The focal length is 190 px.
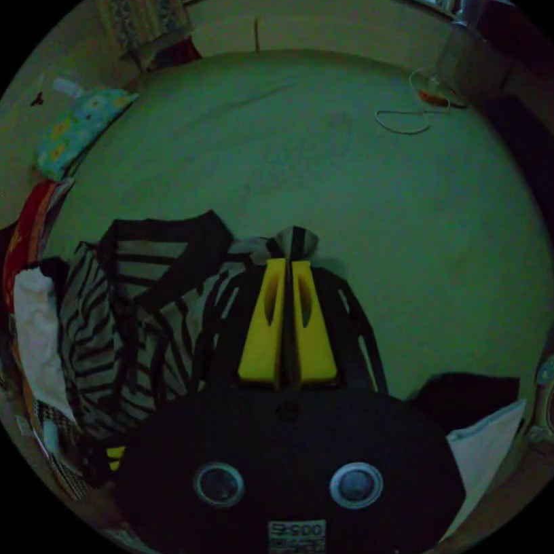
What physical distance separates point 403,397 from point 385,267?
182 millimetres

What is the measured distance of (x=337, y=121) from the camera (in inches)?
12.91

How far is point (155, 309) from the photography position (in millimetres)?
245

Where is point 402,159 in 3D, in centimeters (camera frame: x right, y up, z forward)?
(24.7, 23.4, 28.1)

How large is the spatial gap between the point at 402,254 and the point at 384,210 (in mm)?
78

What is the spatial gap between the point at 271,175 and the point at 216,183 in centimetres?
9.8

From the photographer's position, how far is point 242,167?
30.7 centimetres

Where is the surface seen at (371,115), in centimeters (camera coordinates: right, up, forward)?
(23.0, 40.7, 33.0)

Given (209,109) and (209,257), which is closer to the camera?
(209,257)

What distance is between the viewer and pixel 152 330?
24.5 cm

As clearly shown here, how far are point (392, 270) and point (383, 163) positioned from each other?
21.7 centimetres

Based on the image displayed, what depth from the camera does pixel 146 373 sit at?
0.784 ft

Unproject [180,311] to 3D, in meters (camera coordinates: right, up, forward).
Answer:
(-0.133, -0.048, 0.241)

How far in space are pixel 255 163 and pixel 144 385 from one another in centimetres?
42.2

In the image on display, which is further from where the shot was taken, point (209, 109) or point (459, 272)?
point (209, 109)

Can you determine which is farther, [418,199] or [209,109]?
[209,109]

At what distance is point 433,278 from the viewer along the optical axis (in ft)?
0.717

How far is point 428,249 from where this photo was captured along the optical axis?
230mm

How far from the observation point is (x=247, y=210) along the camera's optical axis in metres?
0.279

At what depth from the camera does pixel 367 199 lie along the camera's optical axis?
0.264m

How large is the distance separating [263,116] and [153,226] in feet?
1.146
